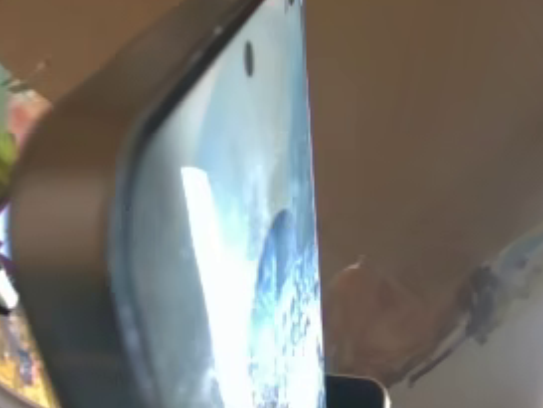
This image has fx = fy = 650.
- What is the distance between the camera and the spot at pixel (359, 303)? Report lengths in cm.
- I'd say 283.2 cm.
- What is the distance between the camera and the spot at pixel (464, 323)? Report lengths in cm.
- I'd say 290.4 cm.
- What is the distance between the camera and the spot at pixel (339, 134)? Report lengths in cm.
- I'd say 91.9 cm.
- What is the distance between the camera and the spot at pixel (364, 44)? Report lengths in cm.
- I'd say 86.4 cm.
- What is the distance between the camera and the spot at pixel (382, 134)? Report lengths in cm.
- I'd say 91.7 cm.
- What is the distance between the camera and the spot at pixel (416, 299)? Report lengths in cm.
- I'd say 103.0 cm.
